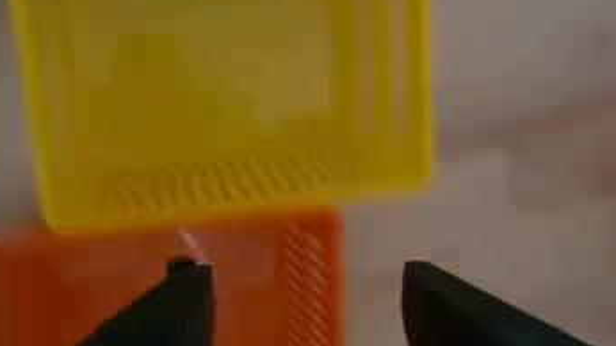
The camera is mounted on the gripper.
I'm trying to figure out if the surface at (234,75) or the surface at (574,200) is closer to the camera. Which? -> the surface at (234,75)
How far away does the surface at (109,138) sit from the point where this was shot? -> approx. 25.8 centimeters
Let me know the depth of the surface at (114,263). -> approx. 27.1 centimeters
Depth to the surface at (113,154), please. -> approx. 25.9 centimeters
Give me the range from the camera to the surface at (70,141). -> approx. 23.3 centimeters
